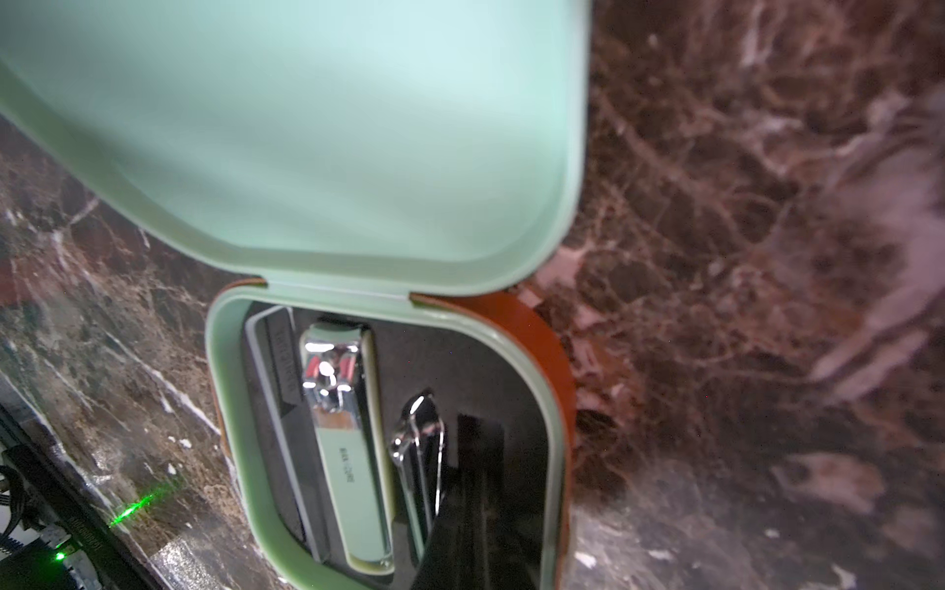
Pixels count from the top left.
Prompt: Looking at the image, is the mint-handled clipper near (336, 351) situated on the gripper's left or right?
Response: left

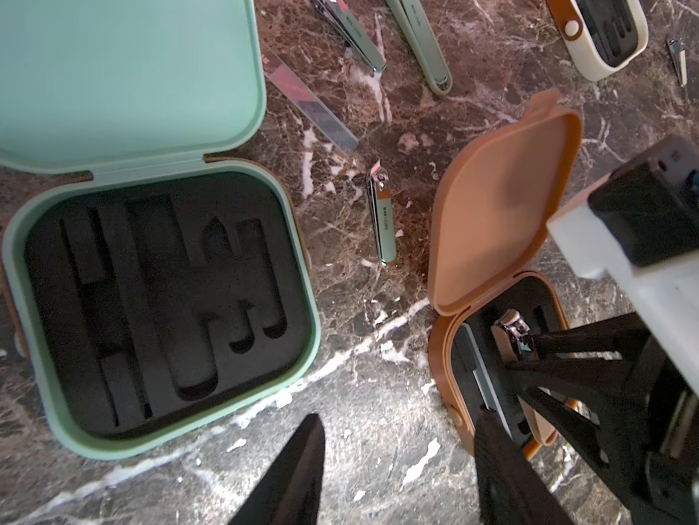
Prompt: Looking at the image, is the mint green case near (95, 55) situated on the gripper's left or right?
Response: left

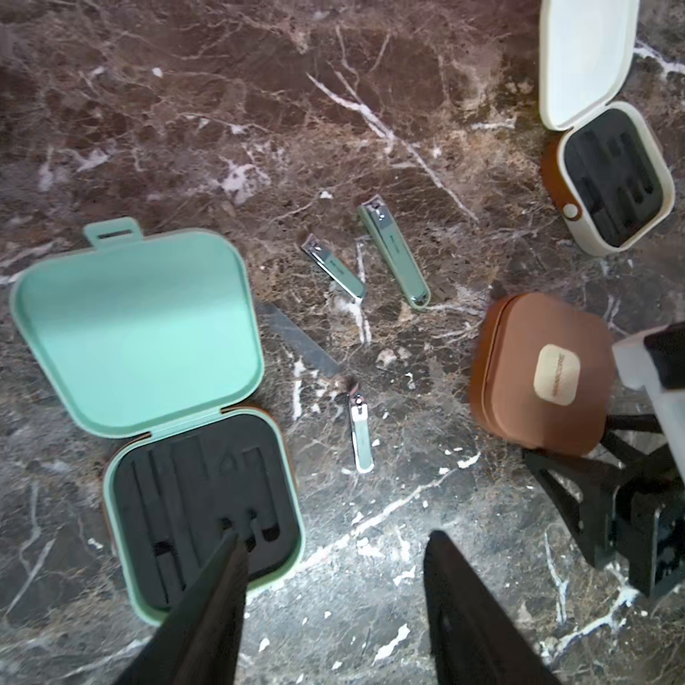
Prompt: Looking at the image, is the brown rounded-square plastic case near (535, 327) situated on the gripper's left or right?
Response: right

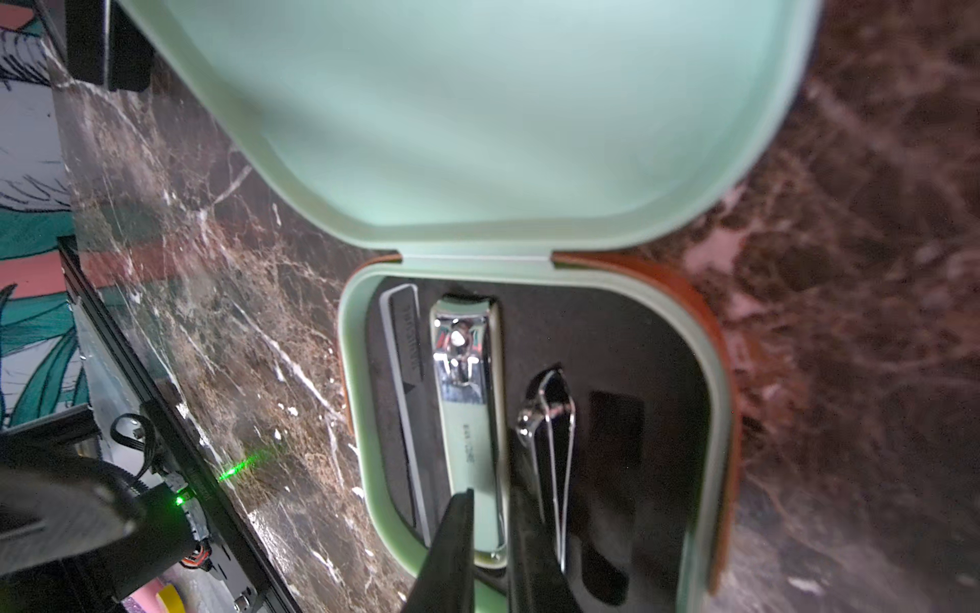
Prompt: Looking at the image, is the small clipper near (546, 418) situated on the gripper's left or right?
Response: right

